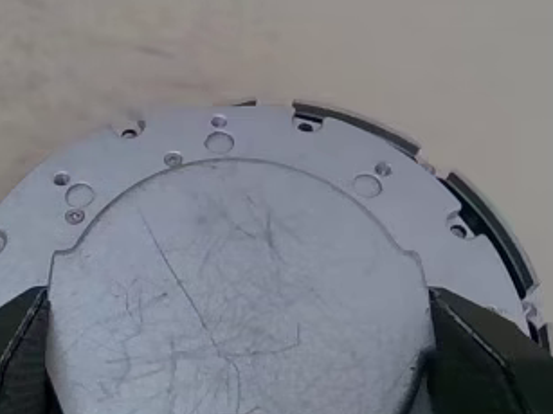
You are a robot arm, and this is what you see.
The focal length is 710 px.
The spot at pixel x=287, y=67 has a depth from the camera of 8 in.
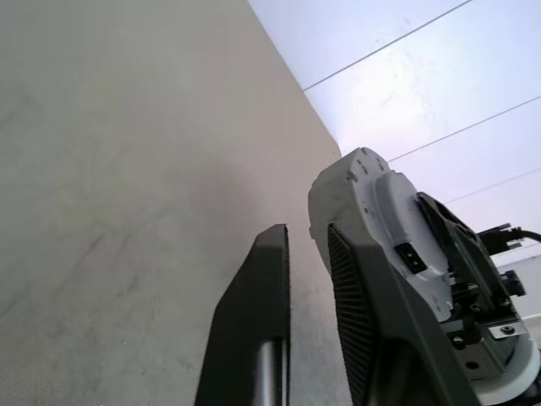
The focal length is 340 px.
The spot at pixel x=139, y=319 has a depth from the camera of 5 in.
